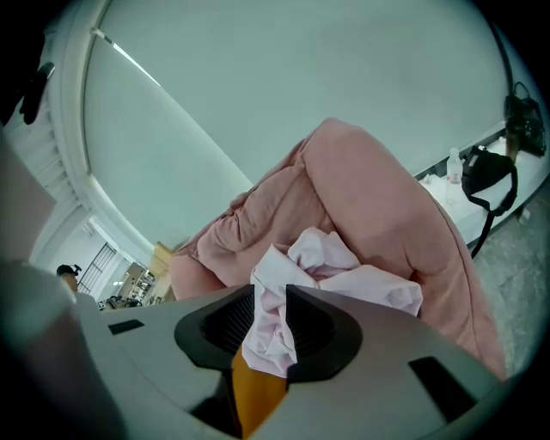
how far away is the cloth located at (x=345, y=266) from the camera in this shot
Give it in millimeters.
approx. 191 millimetres
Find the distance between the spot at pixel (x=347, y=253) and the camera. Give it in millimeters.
approx. 205 millimetres
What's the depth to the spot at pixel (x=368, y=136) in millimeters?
approx. 161 millimetres
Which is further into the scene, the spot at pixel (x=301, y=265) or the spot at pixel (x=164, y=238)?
the spot at pixel (x=164, y=238)
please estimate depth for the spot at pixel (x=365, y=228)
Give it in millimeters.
approx. 190 millimetres
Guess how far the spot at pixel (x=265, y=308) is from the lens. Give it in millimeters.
approx. 190 millimetres
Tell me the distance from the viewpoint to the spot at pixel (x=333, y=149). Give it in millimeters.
approx. 202 millimetres
